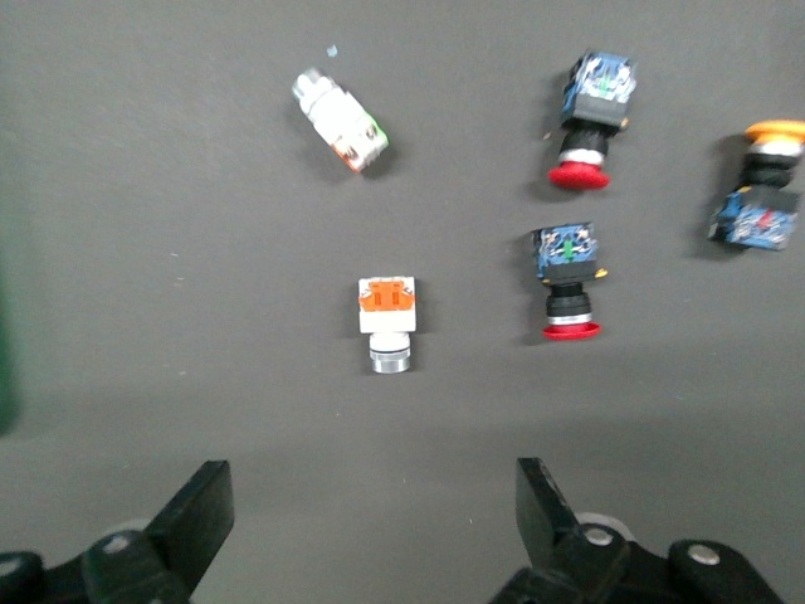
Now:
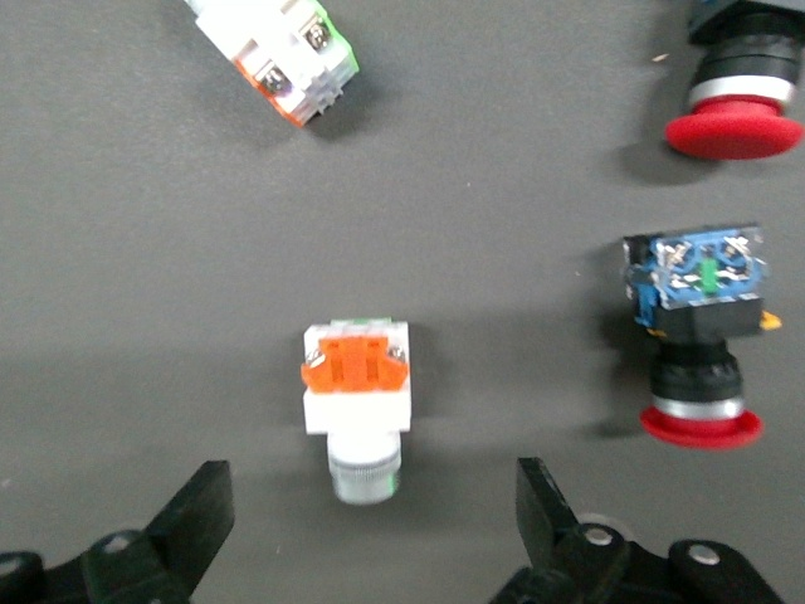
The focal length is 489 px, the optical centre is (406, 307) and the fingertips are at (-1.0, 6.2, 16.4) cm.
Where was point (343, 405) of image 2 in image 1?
[380, 317]
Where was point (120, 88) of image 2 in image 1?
[260, 152]
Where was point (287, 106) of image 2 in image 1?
[355, 165]
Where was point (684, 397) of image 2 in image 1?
[562, 314]
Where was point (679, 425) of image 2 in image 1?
[562, 330]
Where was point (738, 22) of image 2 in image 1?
[577, 123]
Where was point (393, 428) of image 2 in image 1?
[405, 330]
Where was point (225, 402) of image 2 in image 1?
[310, 324]
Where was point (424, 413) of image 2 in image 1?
[423, 330]
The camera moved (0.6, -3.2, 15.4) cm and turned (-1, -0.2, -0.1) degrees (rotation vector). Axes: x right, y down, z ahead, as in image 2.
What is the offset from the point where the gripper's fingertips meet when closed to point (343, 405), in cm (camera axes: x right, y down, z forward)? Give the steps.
Match in image 1: (380, 317)
Lens distortion: small
Corrected for the turn = (380, 317) rotated by (1, 0.2, 0.1) degrees = (382, 308)
Shift in y = 308 − 405 = -97 px
Pixels from centre = 308 − 307 = 1 px
Depth = (focal length × move down − pixels from centre × move ahead) ÷ shift = (489 × (-3.2) − 1 × 15.4) ÷ (-97) = (-1564.8 − 15.4) ÷ (-97) = -1580.2 ÷ (-97) = 16.3 cm
Right of the camera = (x − centre x) × depth ÷ focal length = (343 − 406) × 16.3 ÷ 489 = -2.1 cm
Down from the camera = (y − centre y) × depth ÷ focal length = (405 − 307) × 16.3 ÷ 489 = 3.3 cm
Offset = (right, down, depth) − fingertips = (-2.1, 3.3, 16.3) − (-1.0, 6.2, 16.4) = (-1.1, -2.9, -0.1) cm
Would closing now pinch that exact spot? no
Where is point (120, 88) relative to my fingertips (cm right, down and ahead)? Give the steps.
Match in image 1: (260, 152)
Lens distortion: small
Corrected for the turn = (260, 152) rotated by (1, 0.2, 0.1) degrees = (261, 142)
Shift in x = 261 − 120 = 141 px
Pixels from centre = 261 − 406 = -145 px
Depth = (focal length × move right − pixels from centre × move ahead) ÷ shift = (489 × 0.6 − (-145) × 15.4) ÷ 141 = (293.4 − (-2233)) ÷ 141 = 2526.4 ÷ 141 = 17.9 cm
Right of the camera ≈ -10.6 cm
Down from the camera ≈ -8.1 cm
Offset = (right, down, depth) − fingertips = (-10.6, -8.1, 17.9) − (-1.0, 6.2, 16.4) = (-9.6, -14.3, 1.5) cm
Would closing now pinch that exact spot? no
